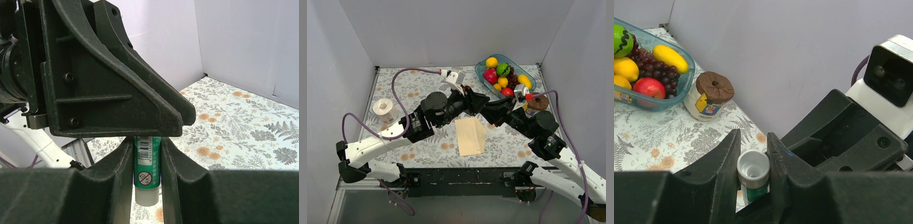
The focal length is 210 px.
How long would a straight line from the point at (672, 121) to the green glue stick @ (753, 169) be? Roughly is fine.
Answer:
54 centimeters.
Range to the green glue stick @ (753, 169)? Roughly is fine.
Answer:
12 centimeters.
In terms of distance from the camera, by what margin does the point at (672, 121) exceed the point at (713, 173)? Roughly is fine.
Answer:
52 centimeters.
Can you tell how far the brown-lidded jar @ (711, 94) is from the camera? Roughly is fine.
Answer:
57 centimeters.
